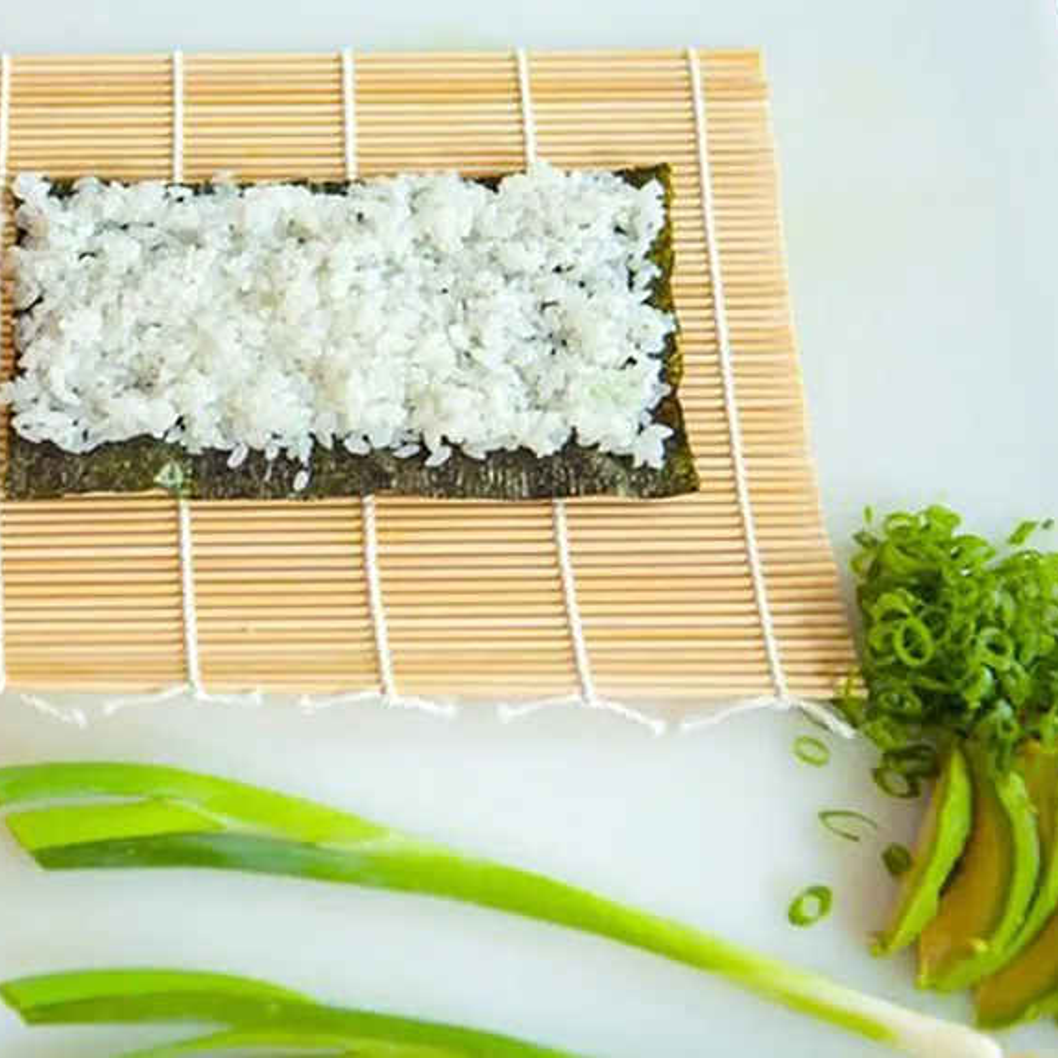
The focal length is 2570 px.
> What's the distance from my viewpoint to the nori sheet? In m, please. Round it. Format: JSON
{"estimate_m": 0.71}
> depth from camera for pixel (119,772)
In m, please. Round it. Format: JSON
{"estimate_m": 0.69}
> At what distance from the camera does the sushi rice appear? In m, please. Round it. Format: JSON
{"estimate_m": 0.72}
> depth of the bamboo rolling mat
In m, please. Round it. Format: JSON
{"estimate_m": 0.71}
> What depth does the camera see pixel (240,71) at? In m, please. Round it. Format: JSON
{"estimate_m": 0.76}
> Tell me the distance from the camera to pixel (32,244). In m, please. Round it. Format: JSON
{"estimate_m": 0.74}
> Determine the distance from the bamboo rolling mat near (390,560) to the sushi rice near (338,316). In m, please. Round it. Format: JSON
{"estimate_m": 0.07}
